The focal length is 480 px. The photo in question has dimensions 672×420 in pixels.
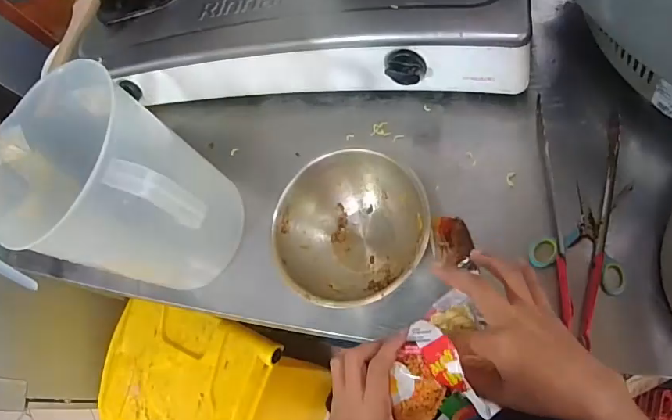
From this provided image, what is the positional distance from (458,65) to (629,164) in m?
0.24

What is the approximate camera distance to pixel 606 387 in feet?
0.86

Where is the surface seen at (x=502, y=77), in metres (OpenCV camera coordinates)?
(0.180, -0.148, 0.493)

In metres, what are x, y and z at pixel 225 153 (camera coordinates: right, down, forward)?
(-0.151, -0.079, 0.648)

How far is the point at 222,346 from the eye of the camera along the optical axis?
868mm

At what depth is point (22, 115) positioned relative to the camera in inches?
17.19

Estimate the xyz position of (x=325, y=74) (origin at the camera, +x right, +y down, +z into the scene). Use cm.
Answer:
(-1.3, -16.1, 55.7)

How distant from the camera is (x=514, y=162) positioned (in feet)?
1.68

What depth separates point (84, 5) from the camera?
1.737 feet

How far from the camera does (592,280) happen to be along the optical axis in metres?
0.43

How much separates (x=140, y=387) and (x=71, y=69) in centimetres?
75.5

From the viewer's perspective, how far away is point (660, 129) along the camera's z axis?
453mm

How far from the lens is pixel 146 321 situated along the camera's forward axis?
948 mm

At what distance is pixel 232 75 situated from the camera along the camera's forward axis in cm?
59.5
